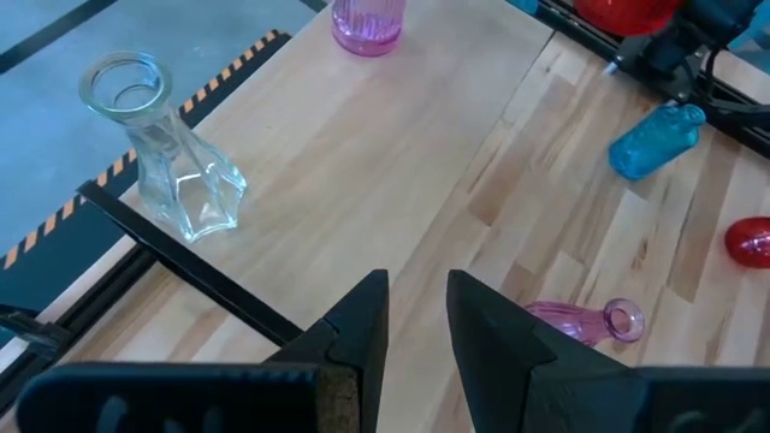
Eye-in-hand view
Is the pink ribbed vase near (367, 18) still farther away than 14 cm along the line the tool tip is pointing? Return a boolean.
true

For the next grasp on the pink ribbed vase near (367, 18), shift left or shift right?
left

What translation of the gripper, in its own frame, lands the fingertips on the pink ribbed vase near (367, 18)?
2.8 cm left, 10.3 cm up and 26.8 cm forward

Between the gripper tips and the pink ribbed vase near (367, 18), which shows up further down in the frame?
the gripper tips

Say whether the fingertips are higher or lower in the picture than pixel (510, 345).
higher

